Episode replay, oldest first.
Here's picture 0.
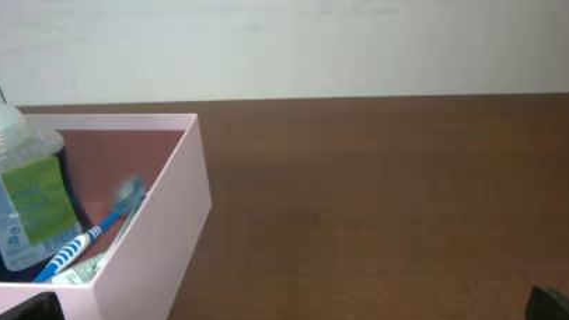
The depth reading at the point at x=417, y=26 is 0.564 meters.
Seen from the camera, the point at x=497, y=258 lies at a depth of 0.342 meters.
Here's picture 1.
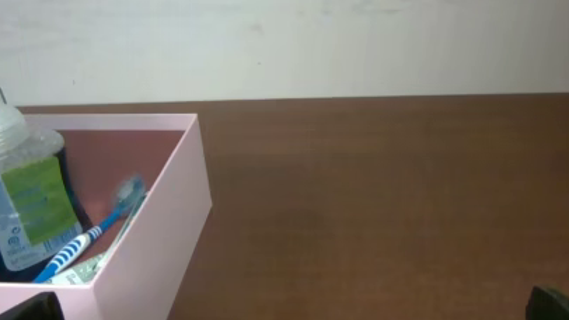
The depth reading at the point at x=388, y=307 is 0.308 meters.
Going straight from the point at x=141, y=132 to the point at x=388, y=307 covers 0.239 meters.
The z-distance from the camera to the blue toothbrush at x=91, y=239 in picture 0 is 0.364 meters.
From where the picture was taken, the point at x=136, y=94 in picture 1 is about 0.643 meters away.
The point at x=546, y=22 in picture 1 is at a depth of 0.547 meters.
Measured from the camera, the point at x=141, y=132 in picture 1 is 0.383 meters away.
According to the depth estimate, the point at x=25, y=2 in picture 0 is 0.583 meters from the camera.
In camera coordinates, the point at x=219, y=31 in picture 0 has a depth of 0.586 meters.
